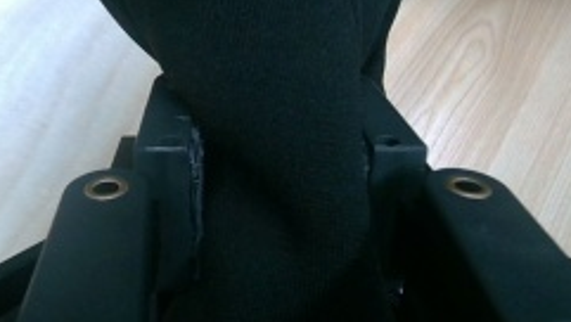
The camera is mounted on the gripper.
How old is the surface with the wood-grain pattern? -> I can't tell its age from the photo.
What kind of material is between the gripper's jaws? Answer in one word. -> Fabric
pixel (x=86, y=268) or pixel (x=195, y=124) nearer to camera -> pixel (x=86, y=268)
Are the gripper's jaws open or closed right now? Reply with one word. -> Open
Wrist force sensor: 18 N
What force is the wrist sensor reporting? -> 18 N
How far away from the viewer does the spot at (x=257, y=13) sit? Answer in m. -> 0.085
